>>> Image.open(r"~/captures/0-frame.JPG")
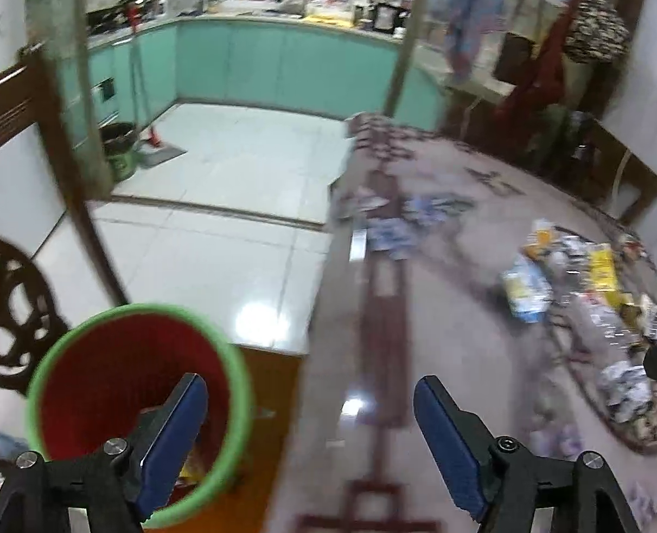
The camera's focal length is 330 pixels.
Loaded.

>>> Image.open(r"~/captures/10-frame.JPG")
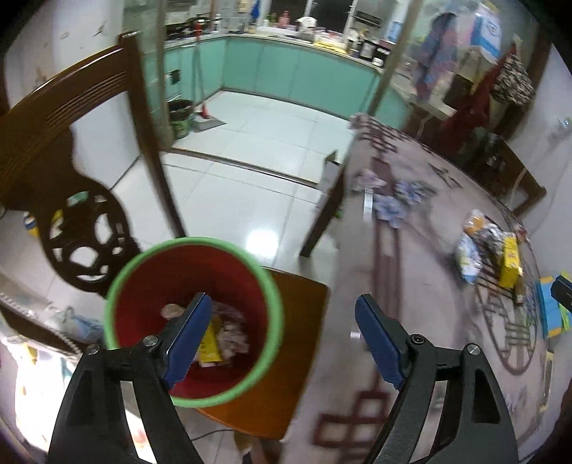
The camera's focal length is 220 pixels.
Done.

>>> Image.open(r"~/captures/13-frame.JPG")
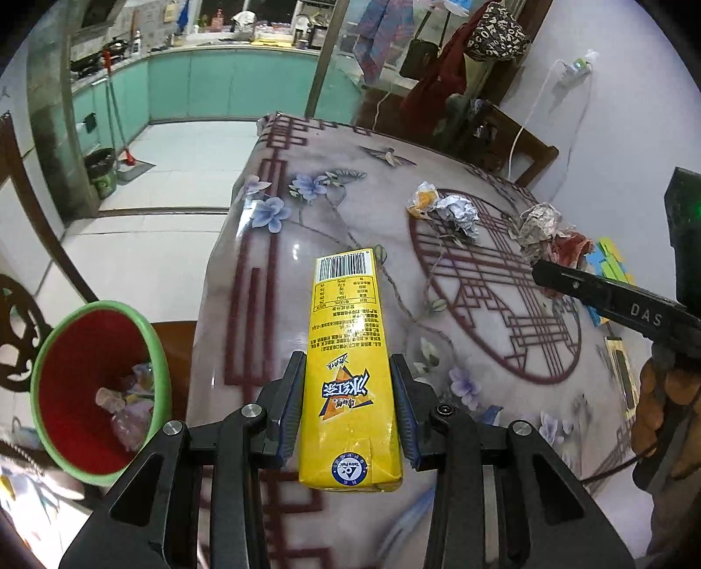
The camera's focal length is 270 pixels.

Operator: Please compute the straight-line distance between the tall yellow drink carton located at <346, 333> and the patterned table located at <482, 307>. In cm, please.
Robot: 28 centimetres
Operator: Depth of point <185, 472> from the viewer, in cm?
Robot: 5 centimetres
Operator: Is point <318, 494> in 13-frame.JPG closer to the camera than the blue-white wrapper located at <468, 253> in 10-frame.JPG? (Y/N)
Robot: Y
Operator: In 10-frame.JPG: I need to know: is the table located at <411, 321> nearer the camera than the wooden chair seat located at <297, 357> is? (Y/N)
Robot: Y
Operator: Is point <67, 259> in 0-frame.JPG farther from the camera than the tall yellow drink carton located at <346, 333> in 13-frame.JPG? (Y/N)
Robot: Y
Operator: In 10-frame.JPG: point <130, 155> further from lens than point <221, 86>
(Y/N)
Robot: N
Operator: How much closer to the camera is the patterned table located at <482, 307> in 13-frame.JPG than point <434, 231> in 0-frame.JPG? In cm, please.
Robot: 6 centimetres
